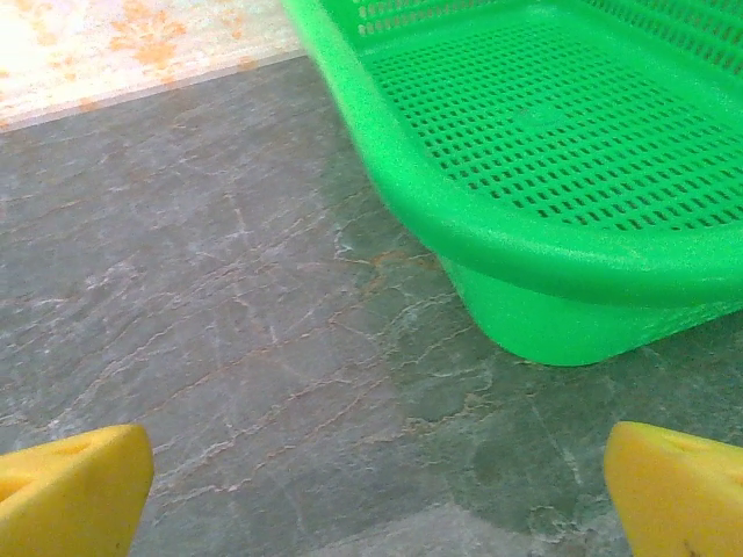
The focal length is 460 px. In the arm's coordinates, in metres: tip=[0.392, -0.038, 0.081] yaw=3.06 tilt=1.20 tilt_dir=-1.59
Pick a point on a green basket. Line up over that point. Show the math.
Green basket: at (553, 142)
Where the gripper would land: (408, 528)
Offset right in the picture: about 0.092 m
Offset up in the picture: about 0.192 m
Picture right, in the arm's axes = (cos(yaw), sin(yaw)) = (cos(3.06), sin(3.06)) = (-0.997, 0.082)
Picture up, in the arm's axes = (-sin(yaw), cos(yaw)) = (-0.082, -0.997)
Move = offset right * picture right + offset up * picture up = 0.092 * (-0.997, 0.082) + 0.192 * (-0.082, -0.997) = (-0.107, -0.184) m
Goal = tip + move = (0.392, -0.038) + (-0.107, -0.184) = (0.285, -0.222) m
Length of the move = sqrt((-0.107)^2 + (-0.184)^2) = 0.213 m
Lined up before the move (within 0.02 m)? 0.213 >= 0.02, so no
